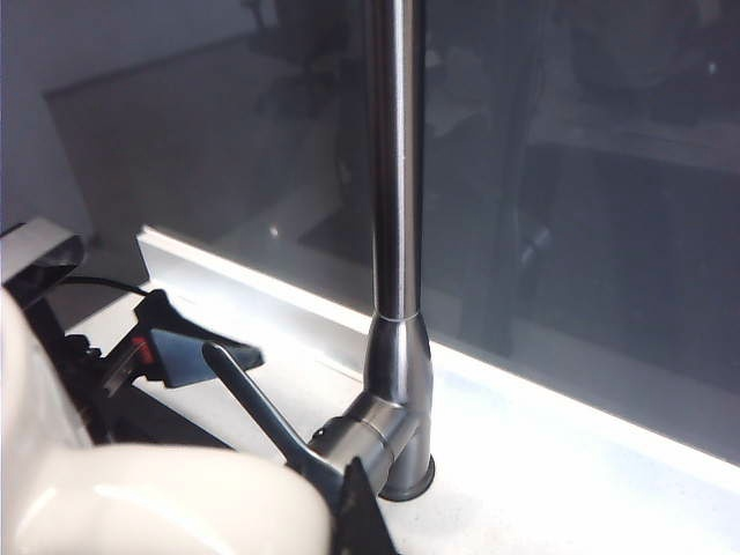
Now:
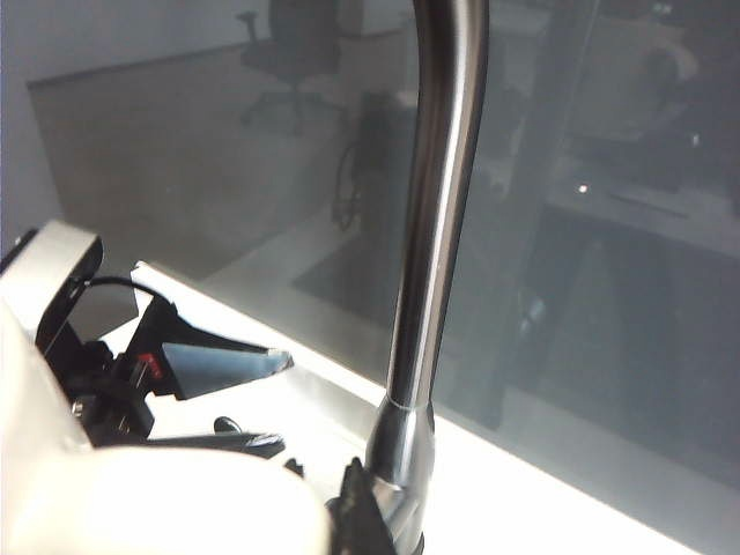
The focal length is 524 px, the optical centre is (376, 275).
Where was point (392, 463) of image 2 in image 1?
[389, 380]
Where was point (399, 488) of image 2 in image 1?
[398, 405]
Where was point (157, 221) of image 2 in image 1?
[161, 186]
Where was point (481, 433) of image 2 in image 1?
[485, 358]
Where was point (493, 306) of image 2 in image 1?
[481, 221]
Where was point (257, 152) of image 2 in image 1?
[241, 96]
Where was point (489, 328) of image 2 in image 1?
[480, 245]
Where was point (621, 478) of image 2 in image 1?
[626, 385]
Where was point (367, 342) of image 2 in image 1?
[367, 280]
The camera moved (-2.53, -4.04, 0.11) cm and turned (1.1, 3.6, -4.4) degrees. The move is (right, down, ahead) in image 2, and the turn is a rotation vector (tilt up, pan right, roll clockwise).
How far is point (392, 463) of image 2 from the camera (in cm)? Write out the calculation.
Same point in image 1: (389, 380)
Lens distortion: small
Corrected for the turn = (389, 380) rotated by (-1.1, -3.6, 4.4) degrees = (348, 390)
Parallax in y = 390 - 463 = -73 px
Pixels from centre = 390 - 275 = 115 px
Depth = (focal length * move down - pixels from centre * move ahead) / parallax = (524 * (-4.04) - 115 * 0.11) / (-73) = (-2116.96 - 12.65) / (-73) = -2129.61 / (-73) = 29.2 cm
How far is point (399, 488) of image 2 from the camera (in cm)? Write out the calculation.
Same point in image 1: (398, 405)
Lens distortion: small
Corrected for the turn = (398, 405) rotated by (-1.1, -3.6, 4.4) degrees = (355, 416)
Parallax in y = 416 - 488 = -72 px
Pixels from centre = 416 - 275 = 141 px
Depth = (focal length * move down - pixels from centre * move ahead) / parallax = (524 * (-4.04) - 141 * 0.11) / (-72) = (-2116.96 - 15.51) / (-72) = -2132.47 / (-72) = 29.6 cm
